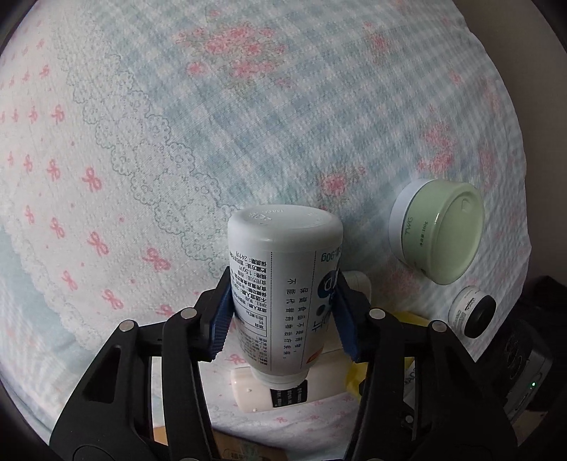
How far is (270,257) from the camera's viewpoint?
0.08 metres

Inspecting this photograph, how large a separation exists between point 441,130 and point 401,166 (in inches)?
2.46

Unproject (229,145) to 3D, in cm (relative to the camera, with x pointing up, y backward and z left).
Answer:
(4.7, -11.3, 2.8)

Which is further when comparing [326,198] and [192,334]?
[326,198]

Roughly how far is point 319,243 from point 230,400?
0.618ft

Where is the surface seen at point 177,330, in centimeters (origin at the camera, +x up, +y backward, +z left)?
(-3.7, -6.7, 3.7)

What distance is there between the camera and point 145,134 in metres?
0.10

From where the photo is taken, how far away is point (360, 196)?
130 millimetres

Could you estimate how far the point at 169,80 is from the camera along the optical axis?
0.10 meters

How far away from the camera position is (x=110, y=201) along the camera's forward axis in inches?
4.28

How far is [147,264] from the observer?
0.12 metres

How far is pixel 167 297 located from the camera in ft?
0.41

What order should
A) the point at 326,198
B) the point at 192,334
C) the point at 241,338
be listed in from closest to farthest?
1. the point at 192,334
2. the point at 241,338
3. the point at 326,198

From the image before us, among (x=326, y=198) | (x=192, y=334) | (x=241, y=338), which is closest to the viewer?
(x=192, y=334)

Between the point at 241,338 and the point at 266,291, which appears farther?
the point at 241,338

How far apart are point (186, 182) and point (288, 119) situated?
0.07m

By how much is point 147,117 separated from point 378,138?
147 mm

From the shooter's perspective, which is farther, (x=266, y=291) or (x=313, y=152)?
(x=313, y=152)

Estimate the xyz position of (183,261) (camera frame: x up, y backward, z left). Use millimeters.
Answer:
(-19, -123, 58)

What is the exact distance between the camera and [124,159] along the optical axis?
0.10 meters

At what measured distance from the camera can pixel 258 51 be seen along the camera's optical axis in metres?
0.10

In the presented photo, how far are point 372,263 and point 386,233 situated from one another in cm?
2.4

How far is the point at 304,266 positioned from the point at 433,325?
5.9cm
